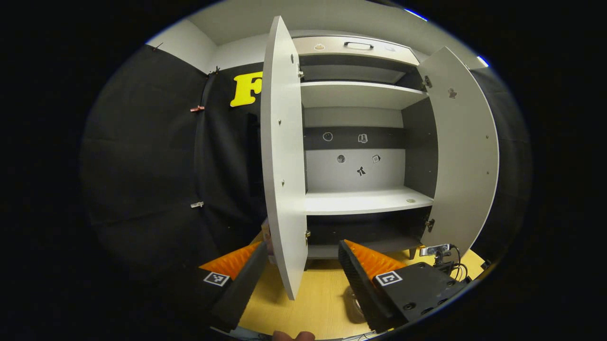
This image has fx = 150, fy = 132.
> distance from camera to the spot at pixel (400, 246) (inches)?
That's 16.9in.
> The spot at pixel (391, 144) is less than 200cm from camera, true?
Yes
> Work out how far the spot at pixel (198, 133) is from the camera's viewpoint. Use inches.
I'd estimate 32.4in.
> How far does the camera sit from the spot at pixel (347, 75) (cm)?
The depth is 56.9cm.
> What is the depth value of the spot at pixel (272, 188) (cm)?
The camera is 19.0cm from the spot at pixel (272, 188).
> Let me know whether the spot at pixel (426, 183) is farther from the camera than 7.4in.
Yes
